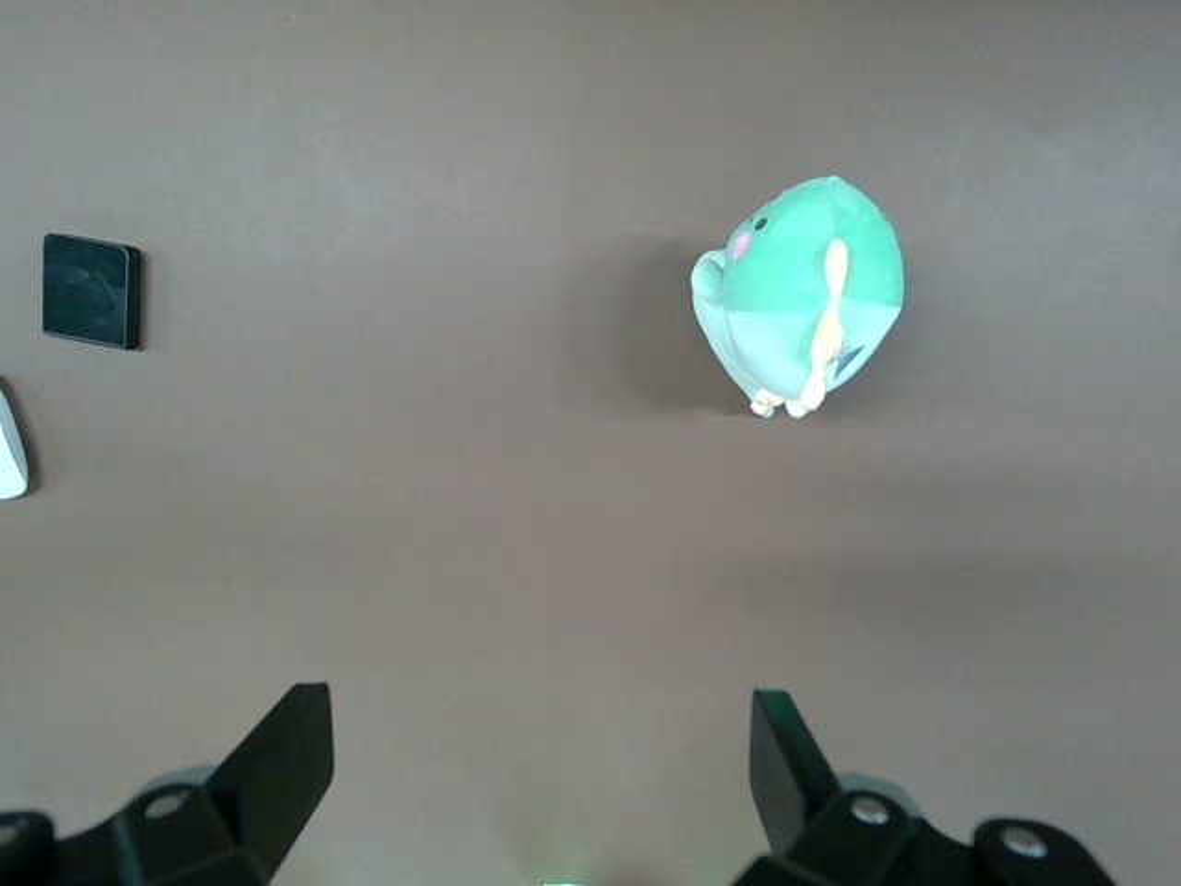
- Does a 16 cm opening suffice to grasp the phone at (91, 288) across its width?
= yes
